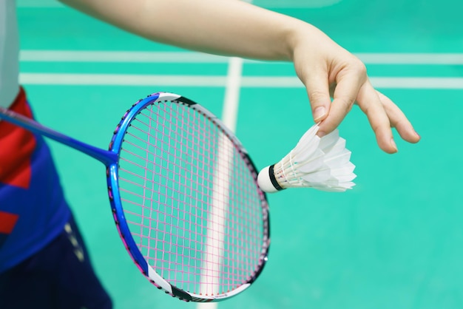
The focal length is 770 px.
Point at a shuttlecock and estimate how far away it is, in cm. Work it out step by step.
Position in the image: (311, 165)
Edges: (257, 179), (350, 155)
Apparent span = √((350 - 257)² + (179 - 155)²) = 96 px
Real span ≈ 8.0 cm
Distance from the camera = focal length × real span / apparent span = 770 × 8.0 / 96 = 64.2 cm
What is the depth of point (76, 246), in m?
0.665
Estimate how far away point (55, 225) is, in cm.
63.5
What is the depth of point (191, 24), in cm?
61.8
